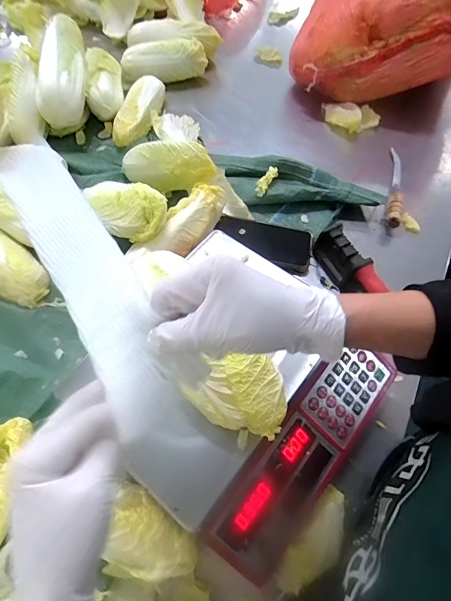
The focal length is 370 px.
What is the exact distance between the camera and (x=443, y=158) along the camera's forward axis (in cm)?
72.4

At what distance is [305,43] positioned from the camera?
75.7cm

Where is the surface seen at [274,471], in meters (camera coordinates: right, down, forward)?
(0.055, 0.189, 0.410)

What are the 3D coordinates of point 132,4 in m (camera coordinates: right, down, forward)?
(-0.249, -0.794, 0.991)

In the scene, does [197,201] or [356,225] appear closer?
[197,201]

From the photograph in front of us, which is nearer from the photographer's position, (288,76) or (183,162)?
(183,162)

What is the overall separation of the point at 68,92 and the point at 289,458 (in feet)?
2.327

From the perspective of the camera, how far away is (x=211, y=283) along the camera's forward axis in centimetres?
22.7

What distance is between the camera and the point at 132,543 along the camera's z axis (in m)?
0.369

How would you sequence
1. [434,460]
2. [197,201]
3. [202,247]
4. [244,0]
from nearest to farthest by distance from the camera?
[434,460]
[202,247]
[197,201]
[244,0]

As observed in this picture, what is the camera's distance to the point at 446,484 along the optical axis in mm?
225

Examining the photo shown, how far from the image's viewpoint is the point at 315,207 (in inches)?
25.50

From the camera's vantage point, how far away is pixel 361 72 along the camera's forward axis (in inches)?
28.65

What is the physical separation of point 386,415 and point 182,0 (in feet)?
3.692

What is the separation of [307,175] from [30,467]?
23.89 inches

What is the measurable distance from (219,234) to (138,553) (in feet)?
1.247

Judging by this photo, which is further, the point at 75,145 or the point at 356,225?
the point at 75,145

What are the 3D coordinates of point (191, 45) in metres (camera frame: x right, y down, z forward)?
(-0.075, -0.560, 0.813)

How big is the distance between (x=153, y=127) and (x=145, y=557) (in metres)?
0.723

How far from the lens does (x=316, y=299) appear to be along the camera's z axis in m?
0.240

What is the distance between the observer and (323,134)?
78.0cm

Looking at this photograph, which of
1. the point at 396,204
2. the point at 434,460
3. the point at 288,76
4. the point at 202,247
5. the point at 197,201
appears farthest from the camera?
the point at 288,76

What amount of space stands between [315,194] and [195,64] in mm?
463
